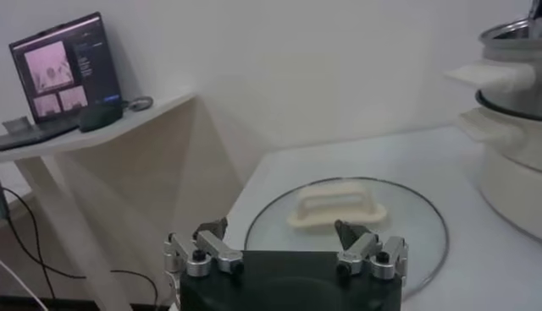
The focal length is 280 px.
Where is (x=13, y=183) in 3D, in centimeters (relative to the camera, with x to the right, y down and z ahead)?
(-106.4, 11.0, 113.5)

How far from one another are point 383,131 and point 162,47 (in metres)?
0.617

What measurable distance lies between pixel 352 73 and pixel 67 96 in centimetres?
81.6

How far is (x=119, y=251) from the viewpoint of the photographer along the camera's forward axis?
3.738 feet

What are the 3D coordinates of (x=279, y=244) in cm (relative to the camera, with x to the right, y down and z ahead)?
(1.1, 13.1, 41.5)

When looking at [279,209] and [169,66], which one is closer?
[279,209]

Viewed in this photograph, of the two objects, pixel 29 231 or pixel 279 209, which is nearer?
pixel 279 209

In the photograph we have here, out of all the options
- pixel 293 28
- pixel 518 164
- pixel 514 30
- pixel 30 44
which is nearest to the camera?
pixel 518 164

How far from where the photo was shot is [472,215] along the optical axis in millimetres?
369

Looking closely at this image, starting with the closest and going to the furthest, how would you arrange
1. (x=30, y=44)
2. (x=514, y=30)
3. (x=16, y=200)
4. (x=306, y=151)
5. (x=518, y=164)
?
1. (x=518, y=164)
2. (x=514, y=30)
3. (x=306, y=151)
4. (x=30, y=44)
5. (x=16, y=200)

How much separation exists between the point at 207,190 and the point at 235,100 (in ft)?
1.041

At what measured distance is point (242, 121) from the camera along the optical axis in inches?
30.27

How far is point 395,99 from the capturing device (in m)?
0.647

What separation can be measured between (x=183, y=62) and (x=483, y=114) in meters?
0.677

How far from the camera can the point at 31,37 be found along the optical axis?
81.3cm

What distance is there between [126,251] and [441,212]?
3.790ft

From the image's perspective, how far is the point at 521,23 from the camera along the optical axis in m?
0.365

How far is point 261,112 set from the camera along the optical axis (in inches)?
29.33

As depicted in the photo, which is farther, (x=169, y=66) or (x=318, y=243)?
(x=169, y=66)

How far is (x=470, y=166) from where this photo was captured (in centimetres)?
47.1

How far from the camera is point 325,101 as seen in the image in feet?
2.265

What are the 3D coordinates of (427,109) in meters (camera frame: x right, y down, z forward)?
(0.357, -0.110, 0.639)

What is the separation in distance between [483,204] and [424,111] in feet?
1.040
